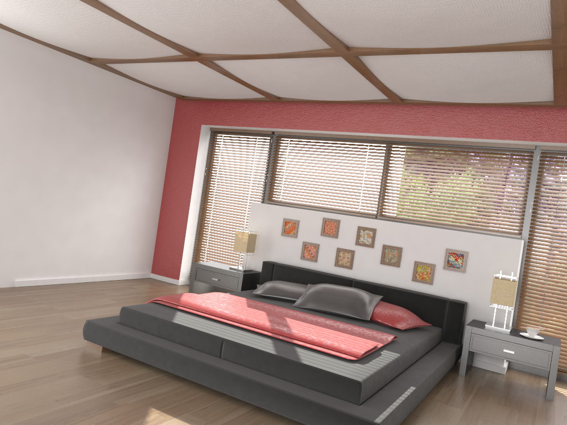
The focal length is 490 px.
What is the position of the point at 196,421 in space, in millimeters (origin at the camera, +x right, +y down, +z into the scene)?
(-452, 1093, 2562)

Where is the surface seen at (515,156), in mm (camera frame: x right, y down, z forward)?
(2240, -537, 4735)

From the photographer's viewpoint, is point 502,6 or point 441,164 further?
point 441,164

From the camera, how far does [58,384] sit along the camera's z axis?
109 inches

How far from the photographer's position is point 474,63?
3391 millimetres

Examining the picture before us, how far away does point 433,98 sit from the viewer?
4.47 meters

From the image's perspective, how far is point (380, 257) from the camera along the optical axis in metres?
4.98

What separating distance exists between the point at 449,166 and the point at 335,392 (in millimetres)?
3102

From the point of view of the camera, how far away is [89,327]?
3442mm

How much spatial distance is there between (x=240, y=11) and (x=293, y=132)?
113 inches

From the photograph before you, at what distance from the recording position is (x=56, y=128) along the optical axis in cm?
514

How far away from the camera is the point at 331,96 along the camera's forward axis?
482 centimetres

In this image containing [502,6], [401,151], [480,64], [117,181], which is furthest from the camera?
[117,181]

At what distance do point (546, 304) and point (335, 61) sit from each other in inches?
116

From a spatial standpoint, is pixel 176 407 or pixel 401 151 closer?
pixel 176 407

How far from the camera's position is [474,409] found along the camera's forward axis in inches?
132

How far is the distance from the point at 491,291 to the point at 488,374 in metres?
0.74

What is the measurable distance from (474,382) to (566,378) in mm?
1074

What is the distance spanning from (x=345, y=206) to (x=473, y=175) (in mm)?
1382

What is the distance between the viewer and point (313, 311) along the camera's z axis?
14.2 ft

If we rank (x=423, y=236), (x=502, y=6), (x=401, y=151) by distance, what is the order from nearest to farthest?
(x=502, y=6) → (x=423, y=236) → (x=401, y=151)

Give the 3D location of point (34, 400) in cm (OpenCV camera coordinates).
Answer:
(-129, 97, 254)

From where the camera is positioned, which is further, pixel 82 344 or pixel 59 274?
pixel 59 274
